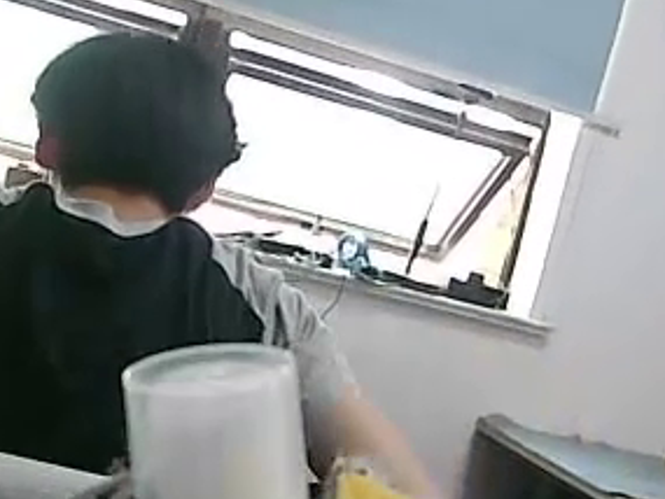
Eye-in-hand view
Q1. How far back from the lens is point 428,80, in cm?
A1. Around 208.3 centimeters.

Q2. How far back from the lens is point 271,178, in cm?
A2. Around 216.7 centimeters.

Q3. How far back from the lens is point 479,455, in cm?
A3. Around 220.2 centimeters.

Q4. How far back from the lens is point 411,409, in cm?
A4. Around 214.9 centimeters.

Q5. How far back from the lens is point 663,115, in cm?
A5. Around 224.7 centimeters.

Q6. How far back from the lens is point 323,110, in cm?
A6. Around 216.5 centimeters.

